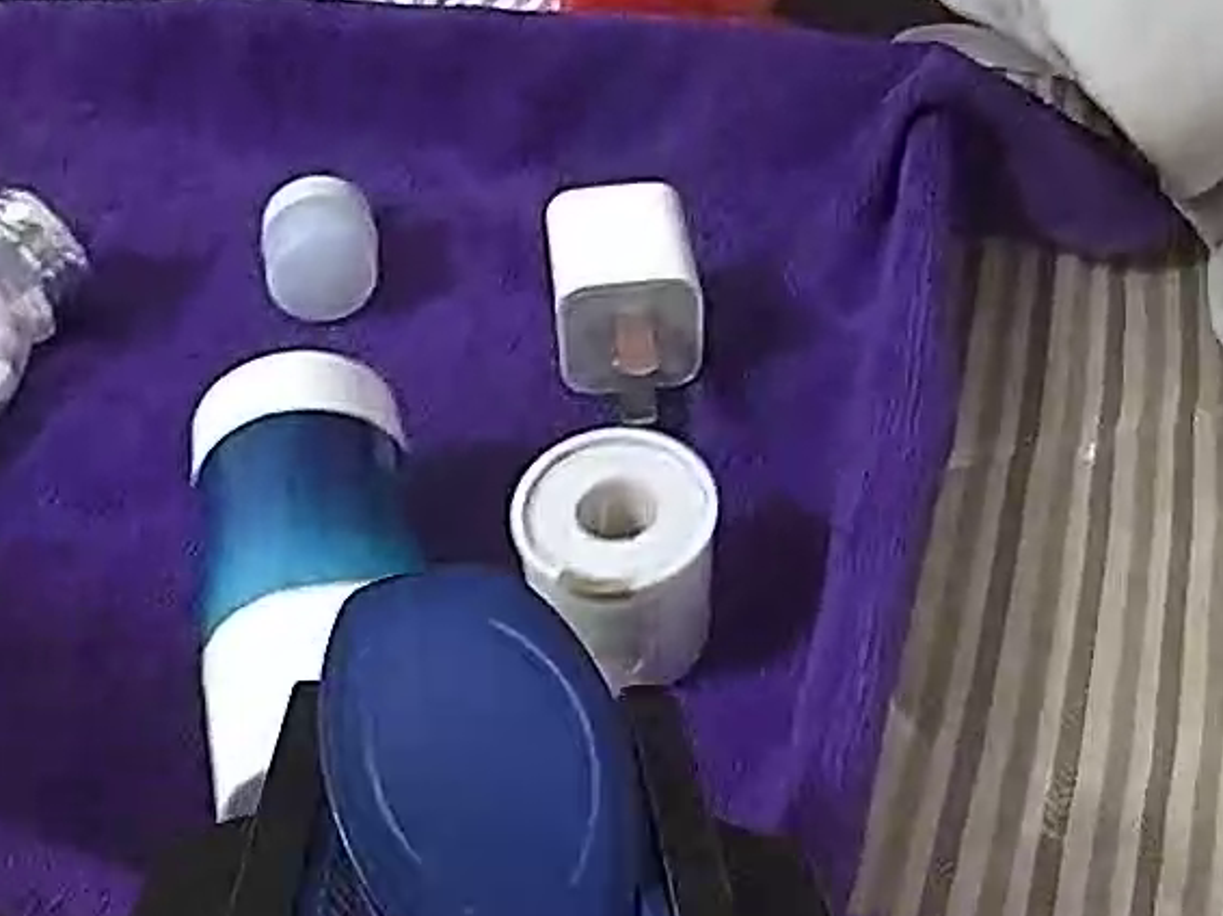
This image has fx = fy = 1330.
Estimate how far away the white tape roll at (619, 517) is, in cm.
19.1
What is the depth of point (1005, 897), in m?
0.174
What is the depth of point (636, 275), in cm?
23.0
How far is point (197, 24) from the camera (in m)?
0.311
